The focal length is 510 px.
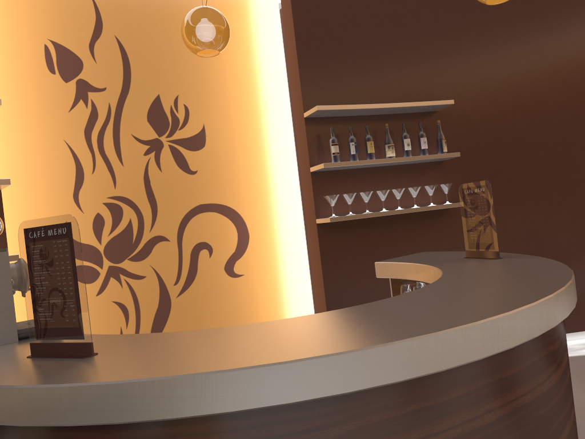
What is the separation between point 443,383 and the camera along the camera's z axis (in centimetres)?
133

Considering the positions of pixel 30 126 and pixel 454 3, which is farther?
pixel 454 3

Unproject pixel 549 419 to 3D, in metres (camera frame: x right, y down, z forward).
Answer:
(0.81, 0.63, 1.60)

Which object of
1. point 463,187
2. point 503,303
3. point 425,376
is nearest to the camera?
point 425,376

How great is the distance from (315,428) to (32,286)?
955 mm

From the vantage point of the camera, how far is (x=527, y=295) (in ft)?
5.27

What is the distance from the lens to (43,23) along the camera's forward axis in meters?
3.88

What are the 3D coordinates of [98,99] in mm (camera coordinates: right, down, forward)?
(-1552, -962, 4053)

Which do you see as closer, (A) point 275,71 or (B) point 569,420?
(B) point 569,420

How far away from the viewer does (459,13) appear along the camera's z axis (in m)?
4.58

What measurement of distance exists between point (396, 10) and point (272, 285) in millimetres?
2707

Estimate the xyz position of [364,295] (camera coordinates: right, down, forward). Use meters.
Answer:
(0.61, 0.64, 4.25)

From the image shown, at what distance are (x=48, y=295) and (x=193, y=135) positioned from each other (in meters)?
3.07

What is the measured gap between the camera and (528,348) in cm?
154

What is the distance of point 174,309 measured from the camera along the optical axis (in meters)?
4.26

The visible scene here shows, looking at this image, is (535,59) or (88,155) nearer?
(88,155)

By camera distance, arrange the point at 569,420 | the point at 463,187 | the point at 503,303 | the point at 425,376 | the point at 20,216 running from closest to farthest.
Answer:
the point at 425,376
the point at 503,303
the point at 569,420
the point at 463,187
the point at 20,216

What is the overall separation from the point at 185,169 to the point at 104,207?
745 mm

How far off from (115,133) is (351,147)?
6.28 ft

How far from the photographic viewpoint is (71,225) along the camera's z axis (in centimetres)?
147

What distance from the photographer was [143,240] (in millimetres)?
4163

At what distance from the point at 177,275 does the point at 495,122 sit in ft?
10.3

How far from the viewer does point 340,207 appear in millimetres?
4207
